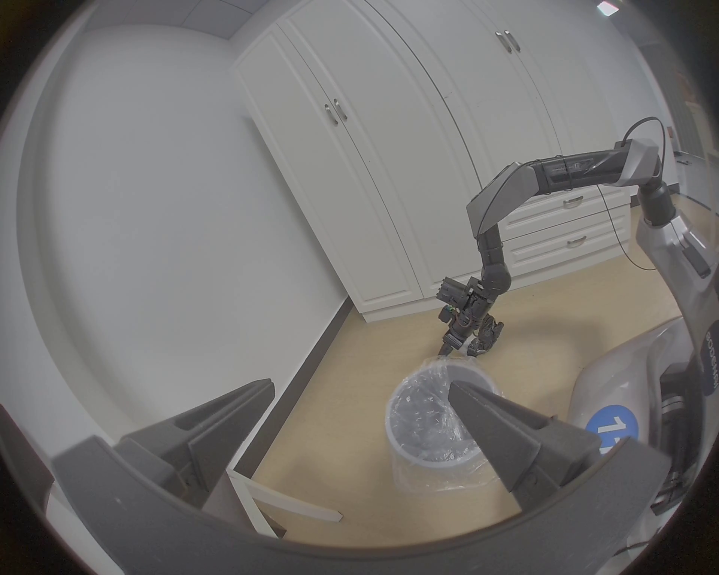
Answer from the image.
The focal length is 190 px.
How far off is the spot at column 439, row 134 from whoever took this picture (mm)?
585 mm
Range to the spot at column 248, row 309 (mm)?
769 mm
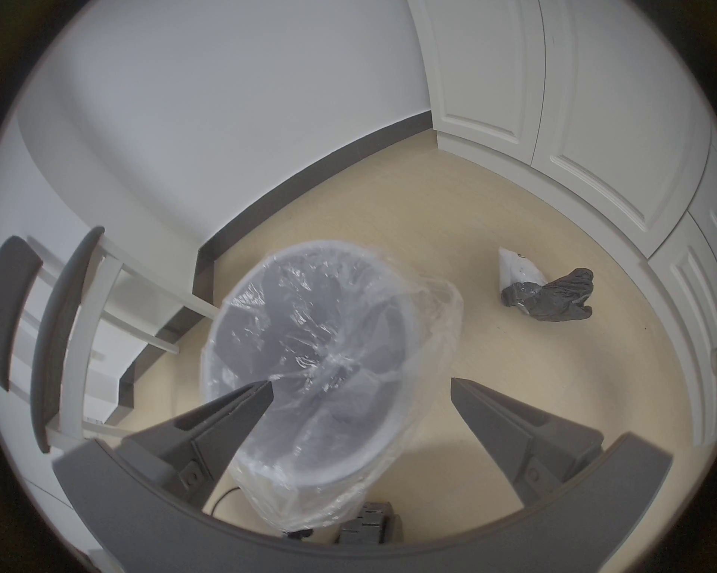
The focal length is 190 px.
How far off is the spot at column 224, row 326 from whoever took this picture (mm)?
208 mm
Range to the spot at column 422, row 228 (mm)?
485 mm
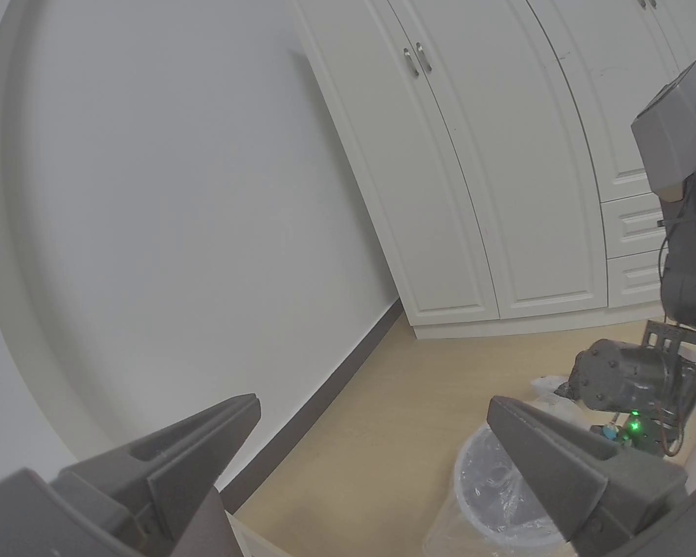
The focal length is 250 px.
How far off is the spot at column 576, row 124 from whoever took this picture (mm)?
472 mm
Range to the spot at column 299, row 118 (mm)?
1034 mm
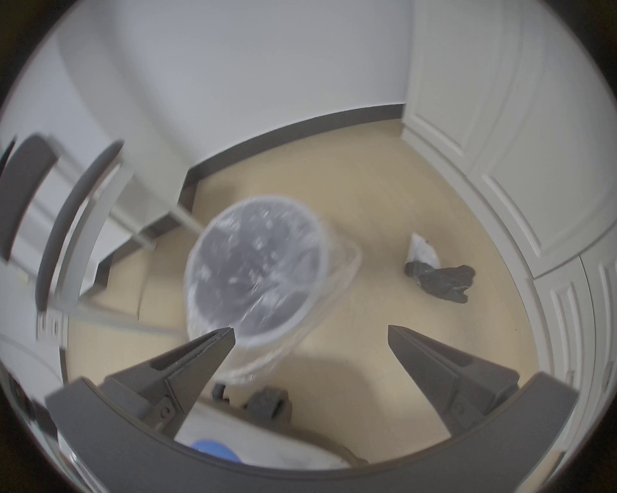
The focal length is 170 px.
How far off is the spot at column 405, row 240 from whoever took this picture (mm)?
451 mm
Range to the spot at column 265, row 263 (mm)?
326 mm
